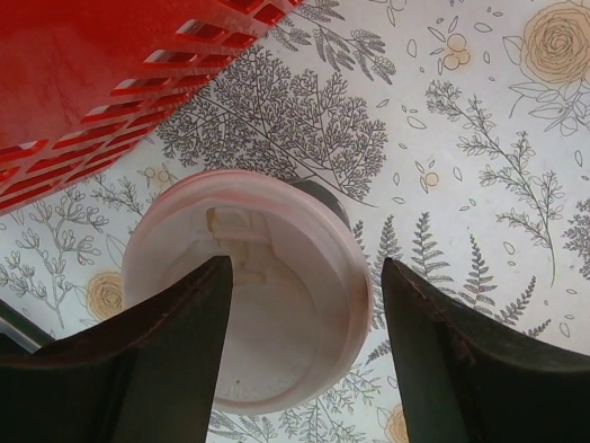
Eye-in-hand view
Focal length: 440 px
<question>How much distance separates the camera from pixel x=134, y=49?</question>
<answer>Approx. 0.131 meters</answer>
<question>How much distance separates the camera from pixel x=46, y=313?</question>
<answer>Approx. 0.310 meters</answer>
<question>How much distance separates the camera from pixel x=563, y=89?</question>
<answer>Approx. 0.220 meters</answer>
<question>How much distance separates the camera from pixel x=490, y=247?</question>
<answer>Approx. 0.245 meters</answer>
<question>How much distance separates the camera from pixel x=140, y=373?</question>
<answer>Approx. 0.073 meters</answer>
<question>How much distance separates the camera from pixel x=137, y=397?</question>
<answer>Approx. 0.072 meters</answer>
